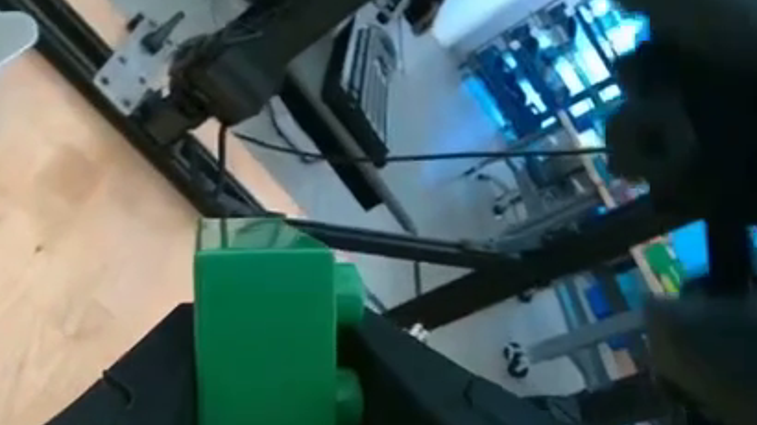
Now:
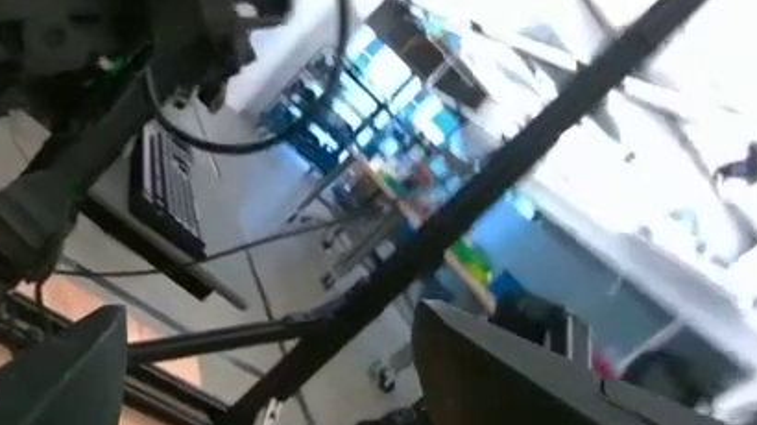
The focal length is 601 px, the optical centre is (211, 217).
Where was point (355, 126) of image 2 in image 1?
[574, 92]
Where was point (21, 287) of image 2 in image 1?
[201, 130]
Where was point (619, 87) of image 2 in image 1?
out of view
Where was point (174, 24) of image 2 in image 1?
moved
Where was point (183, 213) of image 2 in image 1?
[374, 114]
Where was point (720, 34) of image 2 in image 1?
out of view
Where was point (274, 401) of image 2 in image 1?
[418, 327]
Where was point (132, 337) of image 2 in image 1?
[291, 215]
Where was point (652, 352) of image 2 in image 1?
out of view
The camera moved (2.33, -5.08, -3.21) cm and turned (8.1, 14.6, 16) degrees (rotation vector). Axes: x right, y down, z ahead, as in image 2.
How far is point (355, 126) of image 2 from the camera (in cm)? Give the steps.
In image 1: (574, 92)
Lens distortion: small
With the camera's turn undone = (574, 92) rotated by (-8.1, -14.6, -16) degrees = (355, 123)
Shift in y = 123 - 126 = -3 px, too small to triangulate
Depth by eye ≈ 496.0 cm
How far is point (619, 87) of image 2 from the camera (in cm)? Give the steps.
In image 1: out of view, so can't triangulate
Depth by eye ≈ 61.2 cm
